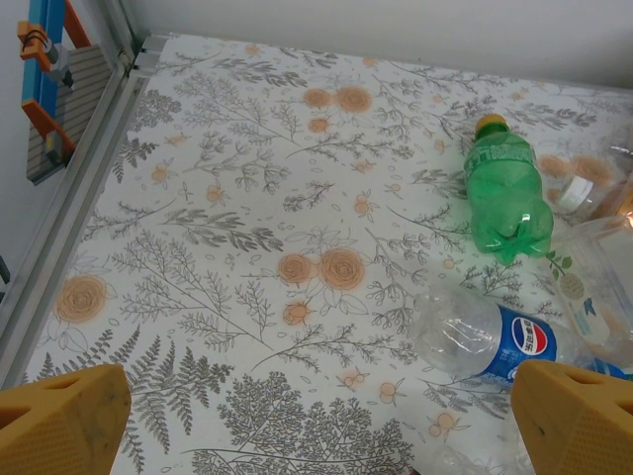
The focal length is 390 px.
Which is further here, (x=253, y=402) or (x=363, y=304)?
(x=363, y=304)

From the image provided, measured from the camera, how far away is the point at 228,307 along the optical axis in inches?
12.58

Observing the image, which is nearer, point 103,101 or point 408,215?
point 408,215

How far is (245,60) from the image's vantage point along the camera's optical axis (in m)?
0.448

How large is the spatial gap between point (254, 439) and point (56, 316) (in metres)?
0.184

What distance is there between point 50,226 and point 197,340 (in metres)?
0.190

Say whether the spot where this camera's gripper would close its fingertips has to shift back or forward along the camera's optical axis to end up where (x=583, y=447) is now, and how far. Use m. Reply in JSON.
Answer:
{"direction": "back", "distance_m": 0.023}

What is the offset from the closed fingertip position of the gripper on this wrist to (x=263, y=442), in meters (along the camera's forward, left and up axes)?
(0.184, 0.037, -0.112)

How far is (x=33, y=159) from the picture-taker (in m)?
0.376

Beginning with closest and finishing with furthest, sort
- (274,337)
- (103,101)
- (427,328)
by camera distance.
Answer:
(427,328)
(274,337)
(103,101)

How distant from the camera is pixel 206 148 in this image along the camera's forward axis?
0.389 m

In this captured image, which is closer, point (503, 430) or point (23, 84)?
point (503, 430)

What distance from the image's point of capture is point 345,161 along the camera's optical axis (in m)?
0.393

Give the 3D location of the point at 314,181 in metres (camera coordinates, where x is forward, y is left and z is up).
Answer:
(0.380, -0.002, 0.055)

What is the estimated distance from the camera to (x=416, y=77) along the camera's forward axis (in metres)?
0.453

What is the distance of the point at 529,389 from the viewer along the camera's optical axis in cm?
8.7

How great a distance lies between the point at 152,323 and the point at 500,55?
1.675 feet

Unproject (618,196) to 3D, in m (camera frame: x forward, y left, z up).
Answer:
(0.335, -0.266, 0.036)

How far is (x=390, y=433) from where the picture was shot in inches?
11.23

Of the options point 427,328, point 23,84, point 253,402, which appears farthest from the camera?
point 23,84

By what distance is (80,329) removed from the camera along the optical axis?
304 millimetres

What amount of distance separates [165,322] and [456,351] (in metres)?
0.221

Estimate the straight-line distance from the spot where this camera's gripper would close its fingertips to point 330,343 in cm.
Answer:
22.5

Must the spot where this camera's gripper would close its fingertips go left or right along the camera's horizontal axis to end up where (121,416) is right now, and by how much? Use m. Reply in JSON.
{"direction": "left", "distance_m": 0.047}

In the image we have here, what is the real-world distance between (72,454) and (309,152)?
0.348 m

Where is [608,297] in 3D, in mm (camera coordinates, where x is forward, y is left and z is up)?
(291, -224, -45)

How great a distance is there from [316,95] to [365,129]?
0.069 metres
